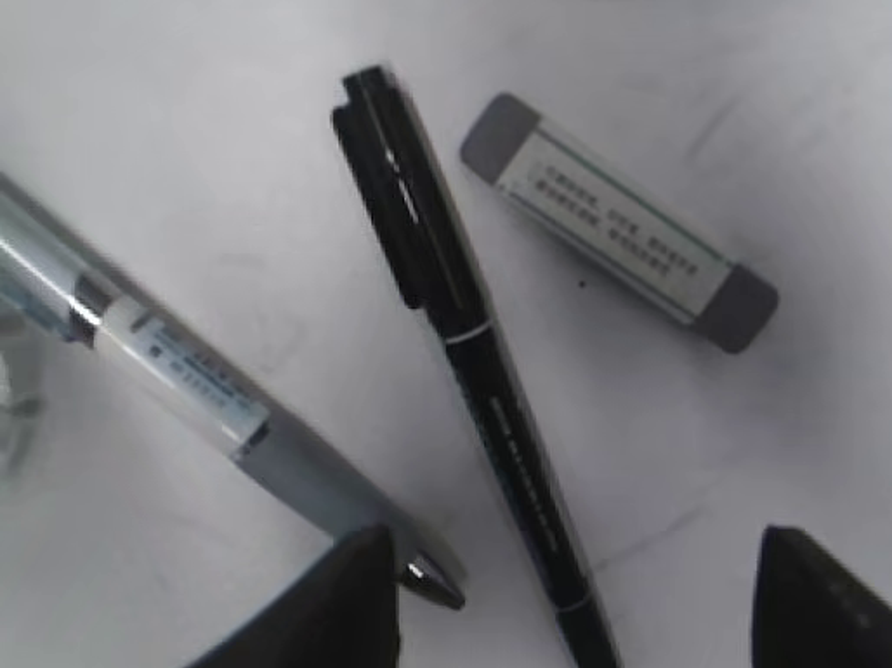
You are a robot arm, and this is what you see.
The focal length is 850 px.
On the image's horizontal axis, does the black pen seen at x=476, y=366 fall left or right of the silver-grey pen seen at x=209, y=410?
Right.
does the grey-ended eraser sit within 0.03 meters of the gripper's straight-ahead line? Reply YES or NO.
NO.
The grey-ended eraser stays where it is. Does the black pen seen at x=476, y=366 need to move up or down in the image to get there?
Up.
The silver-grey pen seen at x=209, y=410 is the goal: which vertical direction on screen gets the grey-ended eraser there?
Down.
